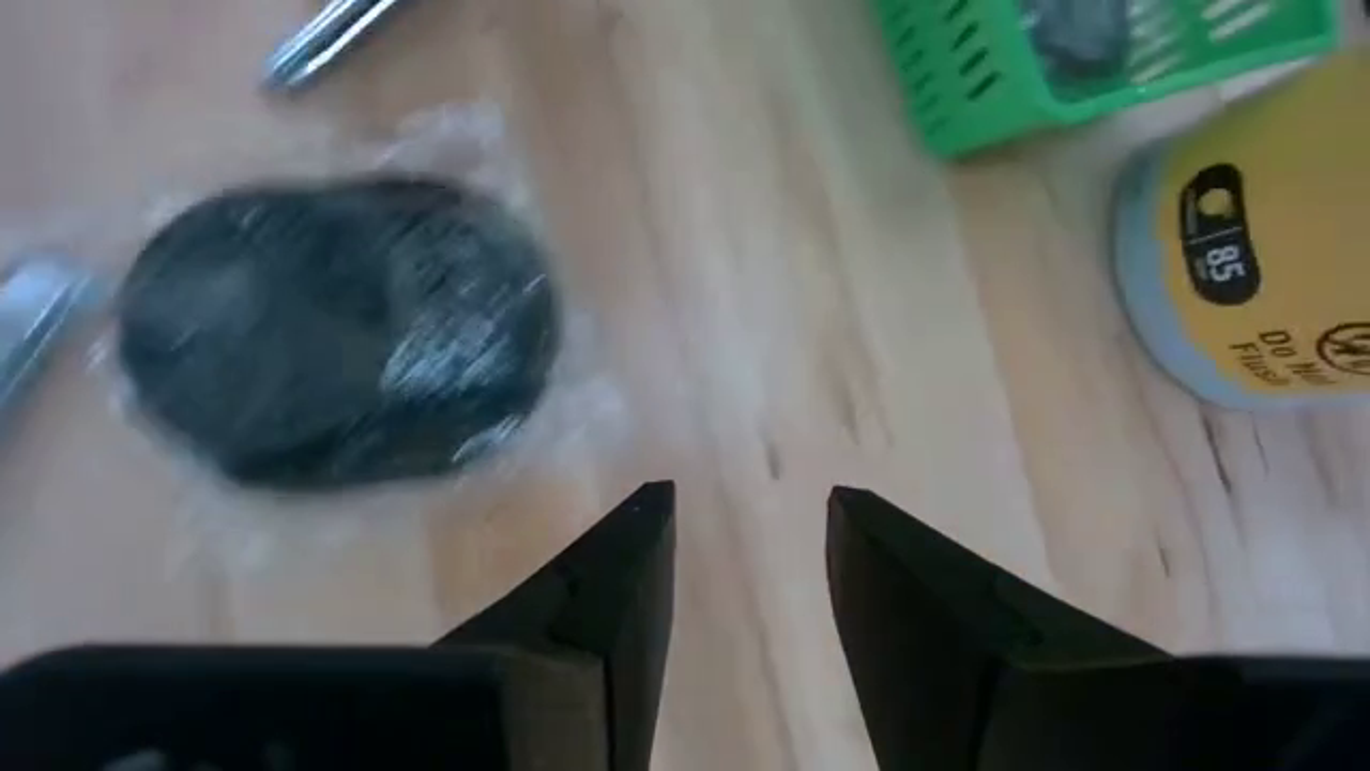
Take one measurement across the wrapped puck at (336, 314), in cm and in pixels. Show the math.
Physical size ~ 7.1 cm
Edges: (324, 183), (353, 486)
Size in pixels = sqrt((353 - 324)**2 + (486 - 183)**2) = 304 px
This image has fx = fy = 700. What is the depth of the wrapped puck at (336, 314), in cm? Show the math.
Distance from the camera = focal length * physical size / size in pixels = 700 * 7.1 / 304 = 16.3 cm
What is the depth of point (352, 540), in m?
0.163
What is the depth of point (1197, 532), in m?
0.233
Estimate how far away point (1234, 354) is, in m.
0.210
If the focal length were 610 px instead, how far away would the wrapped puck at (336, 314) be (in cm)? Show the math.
Distance from the camera = focal length * physical size / size in pixels = 610 * 7.1 / 304 = 14.2 cm
